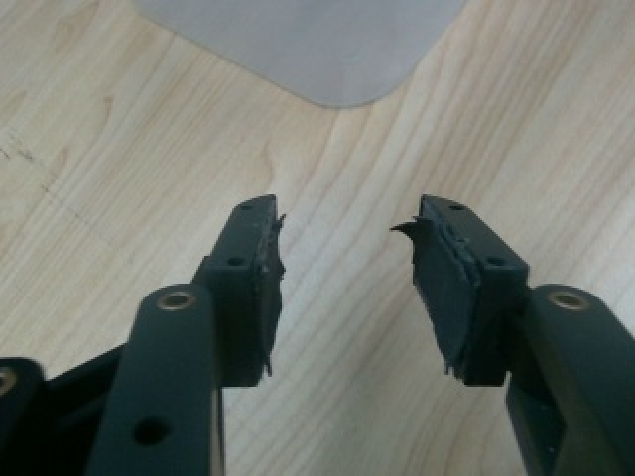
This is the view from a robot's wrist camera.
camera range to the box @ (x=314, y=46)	19.1 centimeters
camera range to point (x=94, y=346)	16.8 centimeters
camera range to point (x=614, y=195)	13.7 centimeters
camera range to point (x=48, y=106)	22.6 centimeters
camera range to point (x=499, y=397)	12.6 centimeters
